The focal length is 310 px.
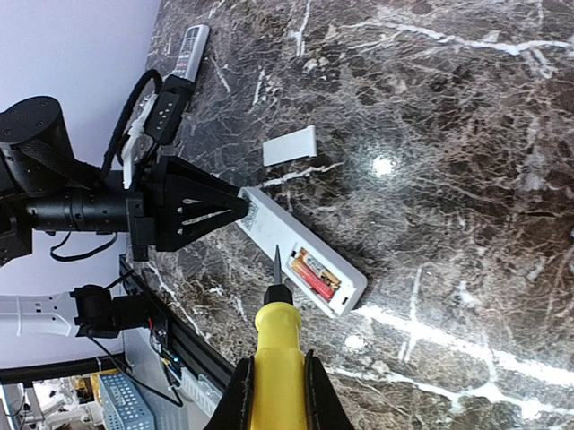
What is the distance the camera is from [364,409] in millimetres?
209

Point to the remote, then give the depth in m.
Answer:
[269,223], 0.259 m

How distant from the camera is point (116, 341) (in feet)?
2.26

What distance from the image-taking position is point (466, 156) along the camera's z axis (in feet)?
0.53

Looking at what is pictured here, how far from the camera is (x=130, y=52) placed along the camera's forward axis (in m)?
0.59

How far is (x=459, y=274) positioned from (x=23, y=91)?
2.497ft

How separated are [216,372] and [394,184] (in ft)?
1.05

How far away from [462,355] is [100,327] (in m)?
0.49

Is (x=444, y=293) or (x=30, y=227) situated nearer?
(x=444, y=293)

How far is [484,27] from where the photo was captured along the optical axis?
14.3cm

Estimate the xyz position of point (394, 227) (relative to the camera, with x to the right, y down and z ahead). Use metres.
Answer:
(0.079, 0.008, 0.200)

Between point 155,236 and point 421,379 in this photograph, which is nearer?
point 421,379

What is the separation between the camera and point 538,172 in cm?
13.0

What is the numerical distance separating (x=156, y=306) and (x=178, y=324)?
0.218 feet

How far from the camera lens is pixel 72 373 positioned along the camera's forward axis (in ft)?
1.91

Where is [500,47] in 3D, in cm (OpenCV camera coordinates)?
(13.9, -10.5, 13.8)

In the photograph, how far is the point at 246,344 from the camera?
31.7cm

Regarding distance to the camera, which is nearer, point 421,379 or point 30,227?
point 421,379
